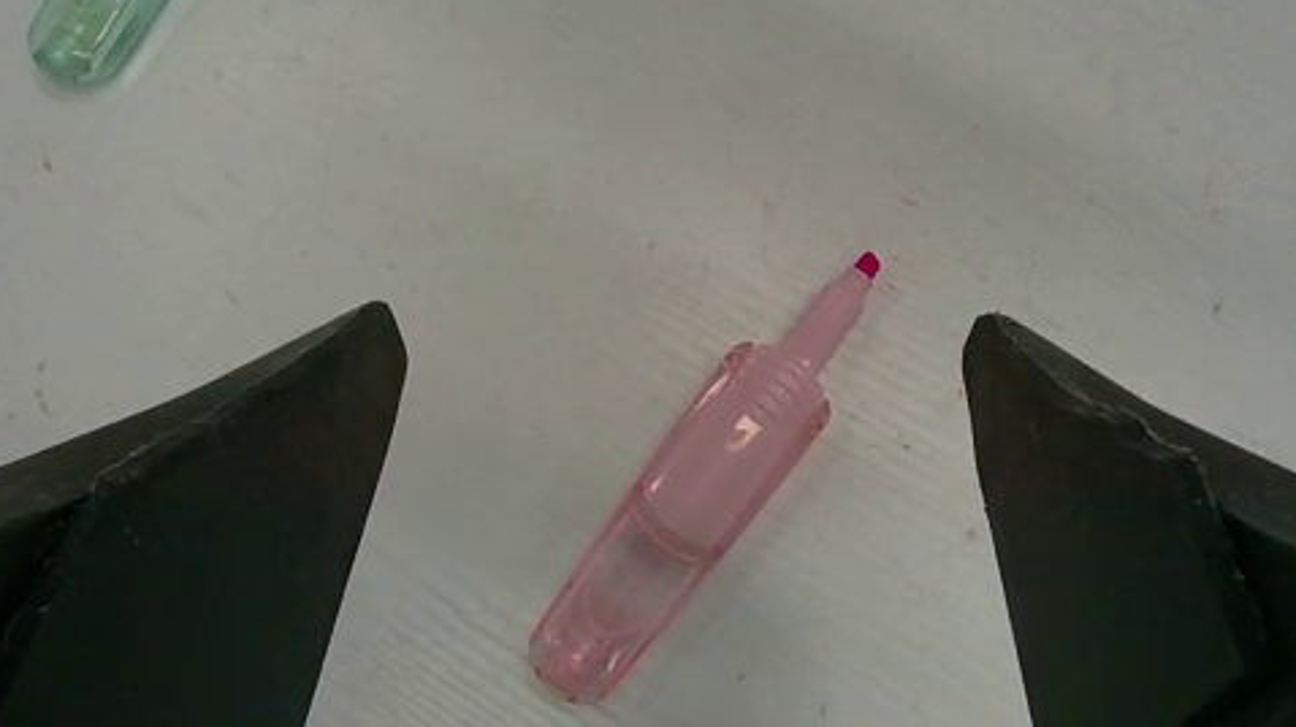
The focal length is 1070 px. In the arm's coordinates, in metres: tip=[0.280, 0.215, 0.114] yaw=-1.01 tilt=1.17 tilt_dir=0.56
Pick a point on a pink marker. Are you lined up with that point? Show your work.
Pink marker: at (700, 489)
Spot straight below the gripper: (692, 408)
Offset right in the picture: about 0.002 m
Offset up in the picture: about -0.018 m
Picture right, in the arm's axes = (cos(yaw), sin(yaw)) = (cos(-1.01), sin(-1.01)) = (0.532, -0.847)
Picture up, in the arm's axes = (-sin(yaw), cos(yaw)) = (0.847, 0.532)
Move = offset right * picture right + offset up * picture up = 0.002 * (0.532, -0.847) + (-0.018) * (0.847, 0.532) = (-0.014, -0.011) m
New position = tip + move = (0.280, 0.215) + (-0.014, -0.011) = (0.266, 0.204) m
Distance to move = sqrt((-0.014)^2 + (-0.011)^2) = 0.018 m
Lined up (within 0.02 m)? 0.018 < 0.02, so yes
